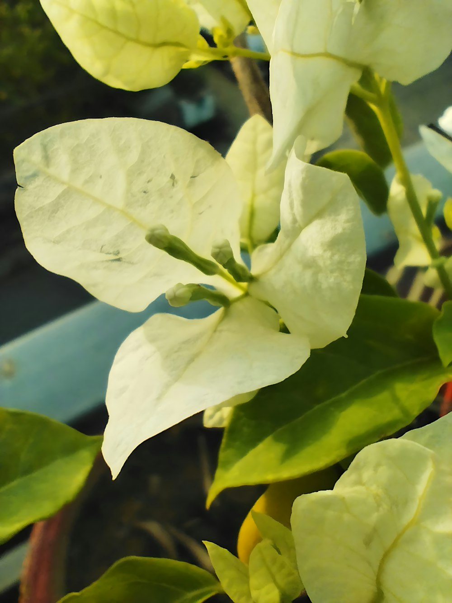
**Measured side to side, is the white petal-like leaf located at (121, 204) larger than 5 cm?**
no

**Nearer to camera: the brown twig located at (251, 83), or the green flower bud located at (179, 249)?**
Closer: the green flower bud

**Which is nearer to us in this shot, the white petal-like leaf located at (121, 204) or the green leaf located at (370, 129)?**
the white petal-like leaf

